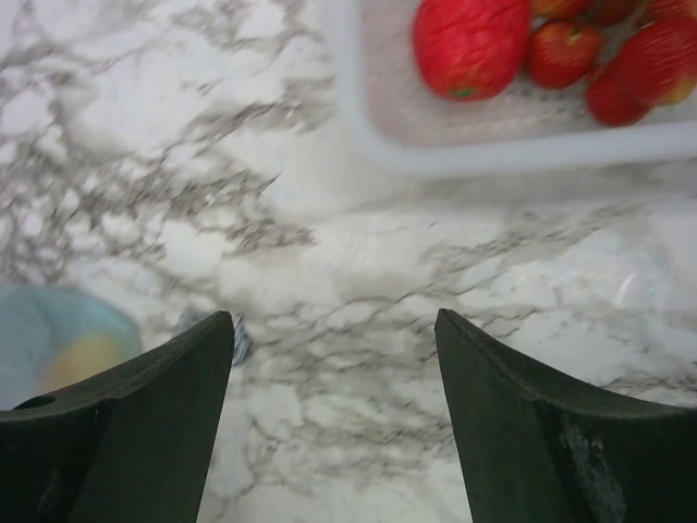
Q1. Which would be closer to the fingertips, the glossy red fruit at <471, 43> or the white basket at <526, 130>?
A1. glossy red fruit

